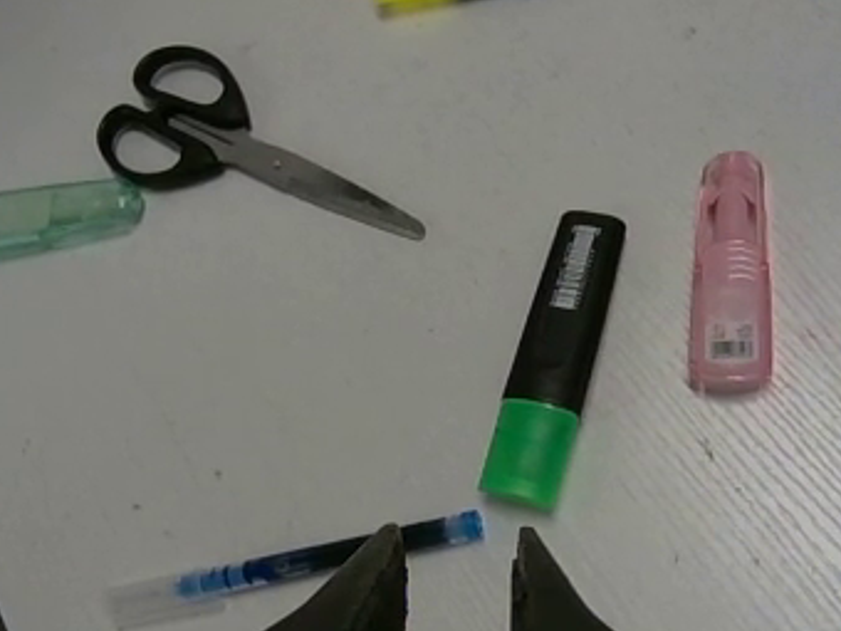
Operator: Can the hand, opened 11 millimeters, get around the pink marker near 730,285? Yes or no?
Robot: no
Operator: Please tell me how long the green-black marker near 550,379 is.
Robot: 105 millimeters
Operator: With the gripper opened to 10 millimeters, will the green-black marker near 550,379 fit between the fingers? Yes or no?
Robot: no
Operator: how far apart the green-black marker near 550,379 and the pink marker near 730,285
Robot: 67 millimeters
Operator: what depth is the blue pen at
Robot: 347 millimeters
